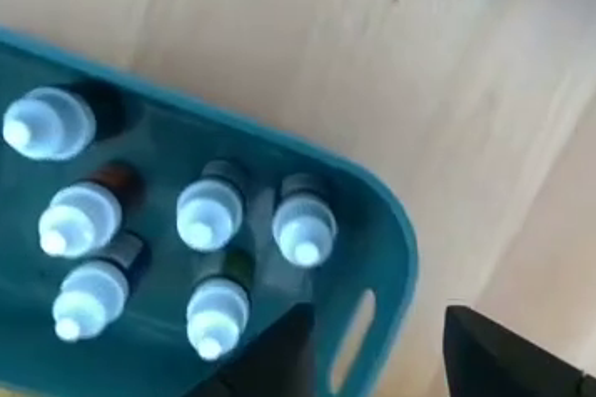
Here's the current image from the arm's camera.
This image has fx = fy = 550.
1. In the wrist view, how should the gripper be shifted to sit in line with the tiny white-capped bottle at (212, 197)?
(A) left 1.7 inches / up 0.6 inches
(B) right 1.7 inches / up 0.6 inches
A
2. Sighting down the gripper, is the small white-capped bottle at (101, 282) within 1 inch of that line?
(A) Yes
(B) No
B
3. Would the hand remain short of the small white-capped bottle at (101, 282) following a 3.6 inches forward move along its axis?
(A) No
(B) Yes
A
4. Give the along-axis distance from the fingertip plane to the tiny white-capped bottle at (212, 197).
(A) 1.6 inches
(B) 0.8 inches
A
